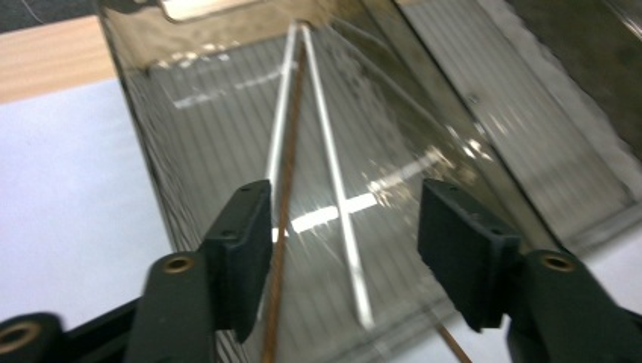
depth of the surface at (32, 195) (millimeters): 221
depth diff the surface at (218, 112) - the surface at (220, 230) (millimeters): 180
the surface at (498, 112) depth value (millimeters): 279
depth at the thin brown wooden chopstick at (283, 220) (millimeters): 227
